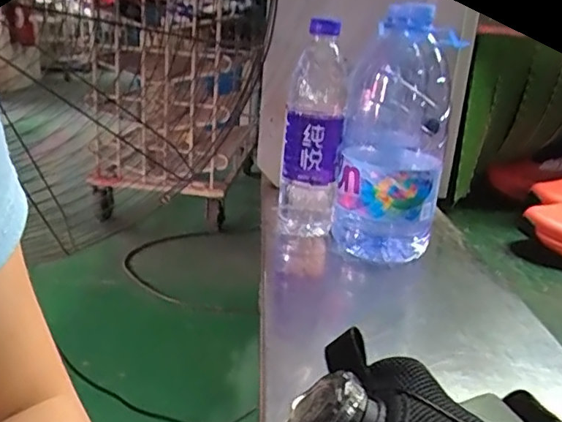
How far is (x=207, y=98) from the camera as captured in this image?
220.3cm

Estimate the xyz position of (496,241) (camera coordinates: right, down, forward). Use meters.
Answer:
(0.279, 0.040, 0.737)

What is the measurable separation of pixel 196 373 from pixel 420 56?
1363mm

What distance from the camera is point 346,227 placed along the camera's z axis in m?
0.58

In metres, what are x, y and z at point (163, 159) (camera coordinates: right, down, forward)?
(-0.480, -0.209, 2.311)

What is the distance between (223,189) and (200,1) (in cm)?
72.2

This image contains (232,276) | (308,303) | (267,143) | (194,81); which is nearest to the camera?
(308,303)

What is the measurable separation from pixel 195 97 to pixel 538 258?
1.72m

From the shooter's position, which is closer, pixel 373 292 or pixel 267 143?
pixel 373 292

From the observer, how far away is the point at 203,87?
220.7cm

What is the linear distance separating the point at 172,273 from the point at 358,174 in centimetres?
160.2

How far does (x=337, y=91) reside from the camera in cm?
55.9

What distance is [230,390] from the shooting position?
162.2cm

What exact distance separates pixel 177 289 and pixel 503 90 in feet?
4.84

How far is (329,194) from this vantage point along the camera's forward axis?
61.1 cm

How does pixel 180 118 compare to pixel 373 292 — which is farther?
pixel 180 118

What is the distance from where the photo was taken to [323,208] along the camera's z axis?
0.62 meters

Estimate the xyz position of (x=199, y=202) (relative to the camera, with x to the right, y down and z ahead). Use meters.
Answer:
(-0.337, -0.036, 2.333)

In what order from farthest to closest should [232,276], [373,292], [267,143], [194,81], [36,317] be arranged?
[194,81]
[232,276]
[267,143]
[373,292]
[36,317]

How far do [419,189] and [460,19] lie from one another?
0.739 ft

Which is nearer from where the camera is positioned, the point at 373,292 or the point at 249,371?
the point at 373,292

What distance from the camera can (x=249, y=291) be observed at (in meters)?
1.81

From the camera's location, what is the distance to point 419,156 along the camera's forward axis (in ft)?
1.93
